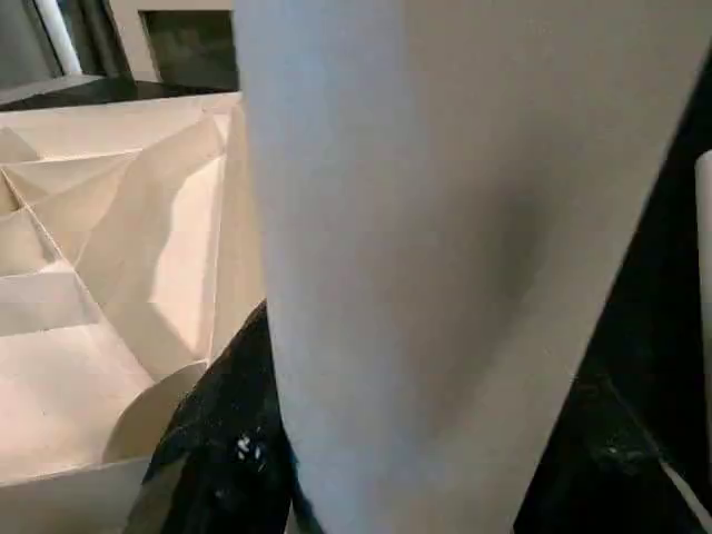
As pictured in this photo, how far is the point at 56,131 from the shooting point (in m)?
0.327

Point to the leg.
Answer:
(446, 223)
